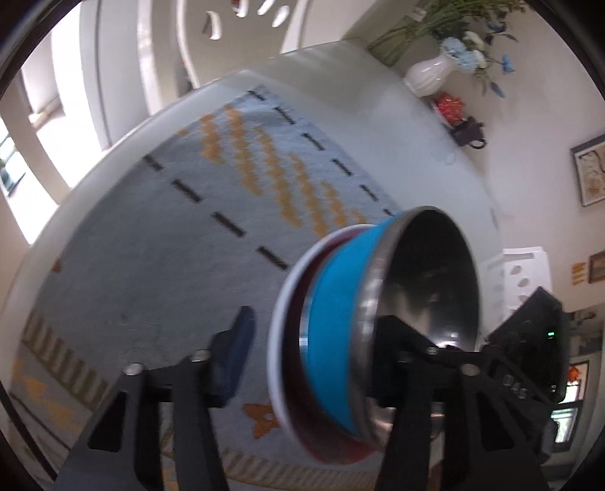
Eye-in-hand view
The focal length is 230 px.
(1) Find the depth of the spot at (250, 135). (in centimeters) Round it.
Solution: Approx. 18 cm.
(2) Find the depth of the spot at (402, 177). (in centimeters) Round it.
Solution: Approx. 28 cm.
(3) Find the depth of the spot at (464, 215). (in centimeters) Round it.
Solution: Approx. 38 cm.
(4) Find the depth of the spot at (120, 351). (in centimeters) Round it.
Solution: Approx. 10 cm.
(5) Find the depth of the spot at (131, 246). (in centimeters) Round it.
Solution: Approx. 12 cm.
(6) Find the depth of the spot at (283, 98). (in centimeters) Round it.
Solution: Approx. 21 cm.
